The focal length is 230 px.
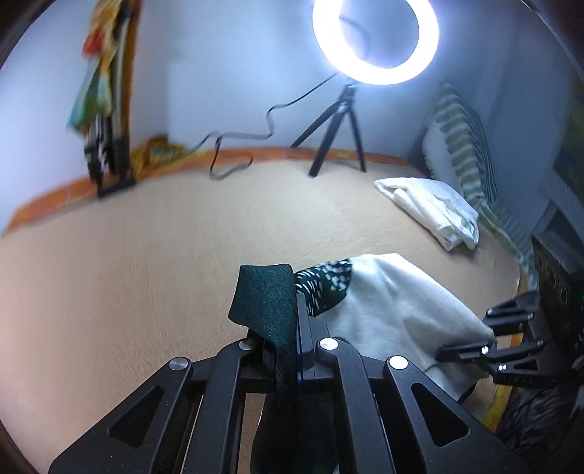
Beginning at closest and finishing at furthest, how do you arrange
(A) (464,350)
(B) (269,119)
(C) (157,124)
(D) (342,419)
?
1. (D) (342,419)
2. (A) (464,350)
3. (C) (157,124)
4. (B) (269,119)

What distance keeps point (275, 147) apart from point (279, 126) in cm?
5.0

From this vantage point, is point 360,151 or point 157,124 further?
point 360,151

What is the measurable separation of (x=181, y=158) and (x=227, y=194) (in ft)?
0.477

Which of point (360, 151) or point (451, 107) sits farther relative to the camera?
point (451, 107)

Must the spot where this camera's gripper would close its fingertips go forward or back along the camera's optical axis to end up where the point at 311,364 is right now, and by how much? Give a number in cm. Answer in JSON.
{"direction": "back", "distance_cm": 5.5}

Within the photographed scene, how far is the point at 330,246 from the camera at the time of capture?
0.263 meters

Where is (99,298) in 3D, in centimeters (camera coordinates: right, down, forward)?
(-17.0, 4.9, 14.3)

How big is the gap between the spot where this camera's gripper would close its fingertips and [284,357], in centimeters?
4.7

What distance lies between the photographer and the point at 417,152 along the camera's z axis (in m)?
0.720

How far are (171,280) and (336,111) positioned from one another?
15.78 inches

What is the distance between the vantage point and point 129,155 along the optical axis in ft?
0.873

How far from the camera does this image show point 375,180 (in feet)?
1.524

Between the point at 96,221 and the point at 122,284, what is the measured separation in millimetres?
121

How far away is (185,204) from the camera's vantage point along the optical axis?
267 mm

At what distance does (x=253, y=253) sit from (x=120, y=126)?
0.278 metres

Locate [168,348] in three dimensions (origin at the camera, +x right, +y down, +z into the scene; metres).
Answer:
(-0.089, 0.078, 0.137)

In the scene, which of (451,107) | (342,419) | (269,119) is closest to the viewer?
(342,419)

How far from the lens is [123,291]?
15.8 centimetres

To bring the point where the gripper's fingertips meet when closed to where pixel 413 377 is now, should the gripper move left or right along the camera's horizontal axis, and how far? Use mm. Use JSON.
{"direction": "right", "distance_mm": 44}

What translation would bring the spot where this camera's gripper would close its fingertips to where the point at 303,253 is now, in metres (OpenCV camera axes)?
(0.017, -0.024, 0.116)

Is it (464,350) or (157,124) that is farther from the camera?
(157,124)

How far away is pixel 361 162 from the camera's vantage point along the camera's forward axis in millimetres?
472

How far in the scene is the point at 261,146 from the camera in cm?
45.7

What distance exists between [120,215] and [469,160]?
3.146ft

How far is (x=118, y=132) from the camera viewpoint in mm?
229

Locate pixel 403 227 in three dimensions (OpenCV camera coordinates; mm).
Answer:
(191, -28, 337)
